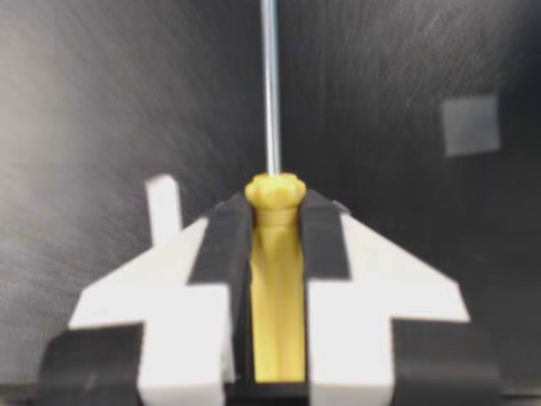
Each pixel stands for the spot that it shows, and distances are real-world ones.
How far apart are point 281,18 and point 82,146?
8.3cm

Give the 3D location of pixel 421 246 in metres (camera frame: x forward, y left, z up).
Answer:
(0.195, -0.055, -0.013)

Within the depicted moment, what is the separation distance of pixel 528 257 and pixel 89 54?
0.569 feet

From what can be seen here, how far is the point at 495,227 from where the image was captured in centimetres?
19.5

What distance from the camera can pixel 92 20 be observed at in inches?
7.38

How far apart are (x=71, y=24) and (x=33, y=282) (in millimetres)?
92

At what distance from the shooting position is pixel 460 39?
0.189 meters

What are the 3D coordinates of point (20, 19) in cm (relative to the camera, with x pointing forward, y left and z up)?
(18.7, 8.6, 6.7)

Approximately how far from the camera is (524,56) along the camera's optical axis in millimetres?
191

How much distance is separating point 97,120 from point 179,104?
3.0 cm

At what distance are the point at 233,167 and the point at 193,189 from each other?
0.053ft

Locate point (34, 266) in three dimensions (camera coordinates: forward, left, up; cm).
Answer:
(19.3, 8.4, -2.0)

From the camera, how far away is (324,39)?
0.618ft

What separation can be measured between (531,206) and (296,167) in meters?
0.087

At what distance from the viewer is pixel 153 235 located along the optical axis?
0.192m

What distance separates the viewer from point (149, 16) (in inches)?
7.39

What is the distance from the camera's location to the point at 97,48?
188 mm

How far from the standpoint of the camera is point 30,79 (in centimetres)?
18.9
